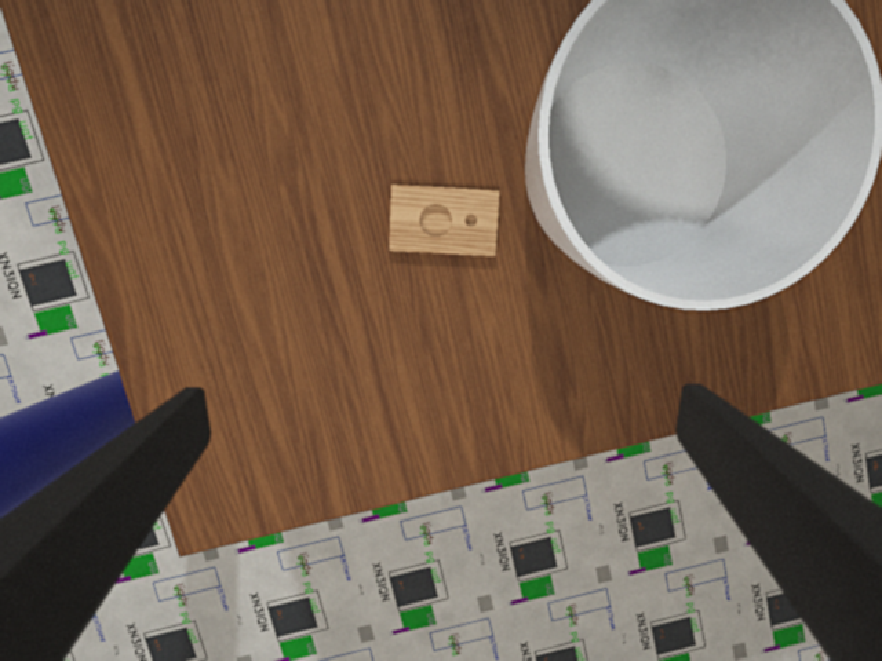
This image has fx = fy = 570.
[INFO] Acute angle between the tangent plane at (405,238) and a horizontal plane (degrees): 0
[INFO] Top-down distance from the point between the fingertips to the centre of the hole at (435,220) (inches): 2.3
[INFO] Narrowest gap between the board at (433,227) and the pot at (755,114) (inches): 0.8
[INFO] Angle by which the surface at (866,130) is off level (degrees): 86
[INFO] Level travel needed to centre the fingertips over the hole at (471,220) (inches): 2.7
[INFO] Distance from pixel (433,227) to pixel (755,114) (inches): 9.2
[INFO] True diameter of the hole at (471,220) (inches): 0.4
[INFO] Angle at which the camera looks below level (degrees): 82
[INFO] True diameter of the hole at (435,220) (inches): 0.9
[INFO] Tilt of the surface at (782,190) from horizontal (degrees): 82
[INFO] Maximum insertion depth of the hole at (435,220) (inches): 0.2
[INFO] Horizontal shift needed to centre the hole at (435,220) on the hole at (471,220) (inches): 1.0
